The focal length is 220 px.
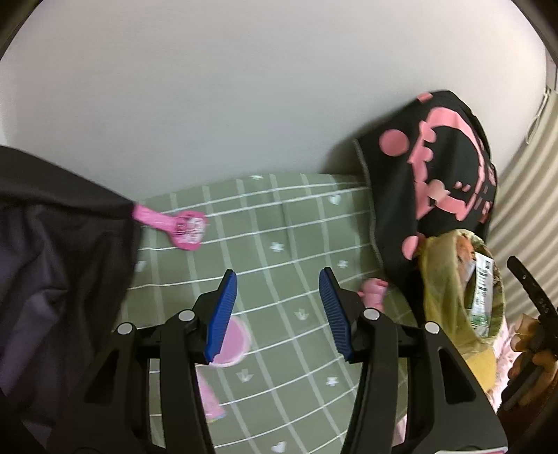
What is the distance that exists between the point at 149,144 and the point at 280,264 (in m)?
0.230

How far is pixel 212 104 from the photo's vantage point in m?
0.199

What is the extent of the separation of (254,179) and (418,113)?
0.894ft

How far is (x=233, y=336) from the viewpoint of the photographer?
0.522 ft

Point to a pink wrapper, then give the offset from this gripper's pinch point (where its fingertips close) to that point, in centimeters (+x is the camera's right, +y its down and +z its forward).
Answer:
(185, 227), offset (-11.6, -3.0, 12.6)

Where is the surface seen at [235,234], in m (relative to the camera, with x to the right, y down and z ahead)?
(-0.055, 0.015, 0.287)

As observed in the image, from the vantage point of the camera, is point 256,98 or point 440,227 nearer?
point 256,98

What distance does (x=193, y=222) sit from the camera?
0.263m

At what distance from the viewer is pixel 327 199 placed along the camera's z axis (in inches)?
11.72

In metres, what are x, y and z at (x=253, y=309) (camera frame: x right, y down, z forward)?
(-0.027, 0.104, 0.243)

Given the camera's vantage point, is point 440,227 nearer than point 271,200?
No

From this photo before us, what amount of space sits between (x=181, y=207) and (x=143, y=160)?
0.276 feet

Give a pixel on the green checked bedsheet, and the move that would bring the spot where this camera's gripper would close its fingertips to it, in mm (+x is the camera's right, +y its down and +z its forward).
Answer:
(279, 216), offset (4, -44, 165)

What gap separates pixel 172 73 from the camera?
0.504ft

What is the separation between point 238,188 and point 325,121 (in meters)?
0.153

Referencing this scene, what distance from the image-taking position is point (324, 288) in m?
0.109

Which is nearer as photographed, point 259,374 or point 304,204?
point 259,374

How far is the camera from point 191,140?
224 millimetres

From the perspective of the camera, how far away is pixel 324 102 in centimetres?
23.9
